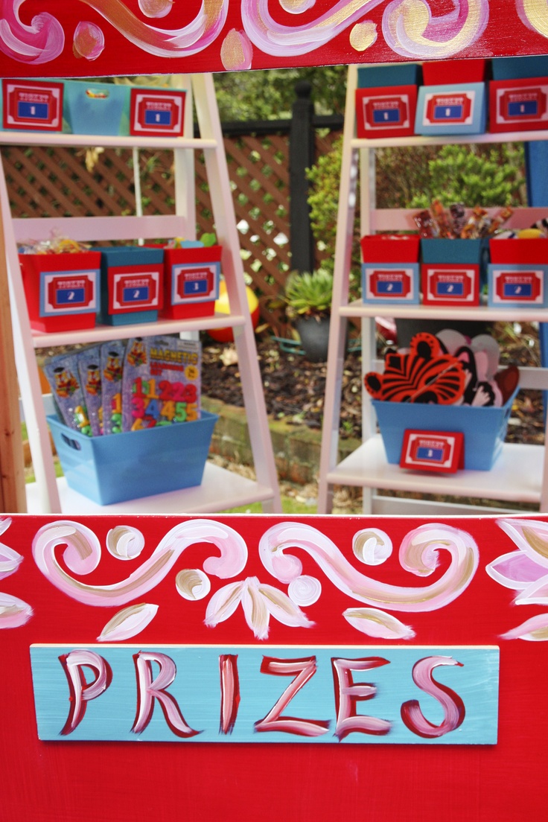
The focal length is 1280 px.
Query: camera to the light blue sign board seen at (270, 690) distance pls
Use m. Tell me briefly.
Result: Depth: 1.74 m.
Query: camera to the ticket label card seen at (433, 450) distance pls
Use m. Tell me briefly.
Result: Depth: 2.91 m.
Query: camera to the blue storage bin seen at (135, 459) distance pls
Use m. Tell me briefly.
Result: Depth: 2.80 m.
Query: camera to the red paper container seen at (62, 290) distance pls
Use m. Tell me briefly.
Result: Depth: 2.58 m.
